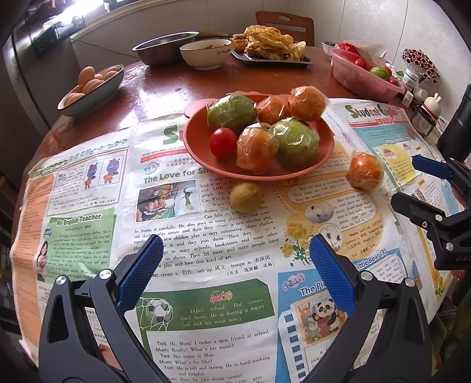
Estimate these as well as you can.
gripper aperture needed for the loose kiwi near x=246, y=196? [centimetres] 2.6
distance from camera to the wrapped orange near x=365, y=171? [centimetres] 14.6
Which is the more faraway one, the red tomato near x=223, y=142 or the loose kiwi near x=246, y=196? red tomato
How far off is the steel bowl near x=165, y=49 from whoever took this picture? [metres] 0.313
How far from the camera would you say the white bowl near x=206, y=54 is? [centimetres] 28.4
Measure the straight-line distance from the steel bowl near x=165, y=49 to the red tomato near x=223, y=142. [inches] 14.2
